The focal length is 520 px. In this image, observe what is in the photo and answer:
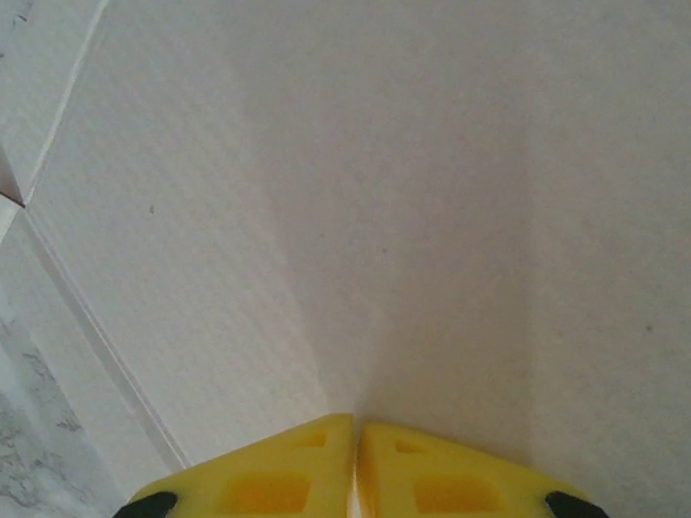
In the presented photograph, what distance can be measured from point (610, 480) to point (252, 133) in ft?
0.266

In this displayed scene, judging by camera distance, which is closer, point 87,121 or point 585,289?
point 585,289

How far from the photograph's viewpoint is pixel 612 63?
2.49 inches

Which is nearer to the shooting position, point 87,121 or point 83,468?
point 87,121

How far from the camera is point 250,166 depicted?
3.87 inches

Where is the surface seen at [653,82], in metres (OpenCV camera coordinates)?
(0.038, -0.022, 0.061)

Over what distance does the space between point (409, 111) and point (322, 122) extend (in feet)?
0.054

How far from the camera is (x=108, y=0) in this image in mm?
112

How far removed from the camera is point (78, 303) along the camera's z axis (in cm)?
13.8

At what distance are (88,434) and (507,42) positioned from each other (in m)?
0.145

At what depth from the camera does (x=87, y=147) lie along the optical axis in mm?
125

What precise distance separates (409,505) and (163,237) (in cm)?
7.9

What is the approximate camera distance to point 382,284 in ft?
0.285

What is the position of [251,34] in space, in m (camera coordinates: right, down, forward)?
(-0.017, -0.041, 0.093)

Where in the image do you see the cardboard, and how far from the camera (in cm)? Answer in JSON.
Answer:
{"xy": [401, 159], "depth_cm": 8.1}

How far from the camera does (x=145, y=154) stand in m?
0.114

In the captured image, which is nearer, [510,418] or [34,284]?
[510,418]

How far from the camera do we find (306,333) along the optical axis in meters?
0.098
